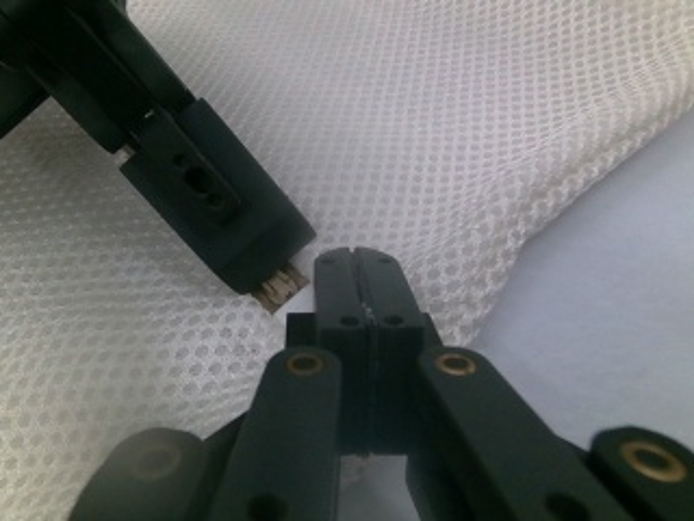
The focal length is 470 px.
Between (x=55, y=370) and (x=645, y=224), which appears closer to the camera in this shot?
(x=55, y=370)

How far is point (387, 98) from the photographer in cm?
16.2

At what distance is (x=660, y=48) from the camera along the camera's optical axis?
0.166m

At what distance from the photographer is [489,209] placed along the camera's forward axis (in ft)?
0.357

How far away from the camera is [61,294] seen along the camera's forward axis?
0.093 metres

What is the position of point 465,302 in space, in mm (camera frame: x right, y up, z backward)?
(24, -9, -97)

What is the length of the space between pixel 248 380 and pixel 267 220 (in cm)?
3.4

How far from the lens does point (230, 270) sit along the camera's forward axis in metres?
0.101

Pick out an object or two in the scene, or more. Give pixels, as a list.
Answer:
- mesh bag [395,120]

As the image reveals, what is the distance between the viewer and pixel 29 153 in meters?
0.118

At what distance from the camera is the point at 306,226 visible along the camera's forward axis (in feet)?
0.341

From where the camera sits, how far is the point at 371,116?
157 mm

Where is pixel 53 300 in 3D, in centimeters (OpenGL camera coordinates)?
(-6.0, -0.8, -9.2)

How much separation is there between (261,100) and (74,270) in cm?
9.0

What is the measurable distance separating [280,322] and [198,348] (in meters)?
0.017

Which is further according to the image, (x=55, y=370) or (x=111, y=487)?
(x=55, y=370)

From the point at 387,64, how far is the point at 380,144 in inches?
1.62

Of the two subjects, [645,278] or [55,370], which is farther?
[645,278]
